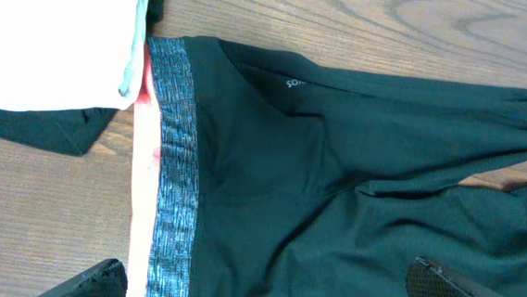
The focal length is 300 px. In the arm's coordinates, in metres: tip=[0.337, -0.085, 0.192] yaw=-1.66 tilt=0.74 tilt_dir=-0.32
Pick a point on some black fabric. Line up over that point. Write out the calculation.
Black fabric: at (63, 131)
Spot straight below the gripper: (223, 257)
Error right in the picture ≈ -0.152 m
Error up in the picture ≈ 0.110 m
Picture right, in the arm's axes = (cos(yaw), sin(yaw)) = (cos(-1.66), sin(-1.66)) = (-0.089, -0.996)
Picture up, in the arm's axes = (-sin(yaw), cos(yaw)) = (0.996, -0.089)
Move = error right · picture right + error up · picture up = -0.152 · (-0.089, -0.996) + 0.110 · (0.996, -0.089) = (0.123, 0.142) m
Goal = tip + move = (0.337, -0.085) + (0.123, 0.142) = (0.460, 0.057) m
Distance to move = √(0.123² + 0.142²) = 0.188 m
Lined up before the move (within 0.02 m)? 0.188 ≥ 0.02, so no
